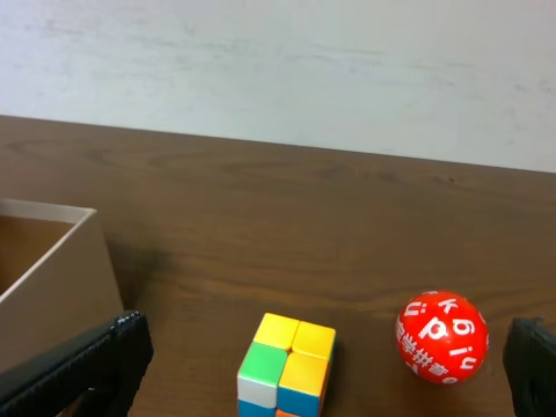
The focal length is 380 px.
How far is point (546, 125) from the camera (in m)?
0.580
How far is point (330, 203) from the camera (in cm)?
47.2
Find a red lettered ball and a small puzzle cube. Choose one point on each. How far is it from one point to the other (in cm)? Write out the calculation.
Red lettered ball: pixel (443, 337), depth ≈ 24.1 cm
Small puzzle cube: pixel (285, 368), depth ≈ 21.6 cm
Gap in the image plane ≈ 9.9 cm
Depth gap = 24.1 - 21.6 = 2.5 cm
Total distance = √(gap in the image plane² + depth gap²) = √(9.9² + 2.5²) = 10.2 cm
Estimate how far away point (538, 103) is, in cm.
56.3
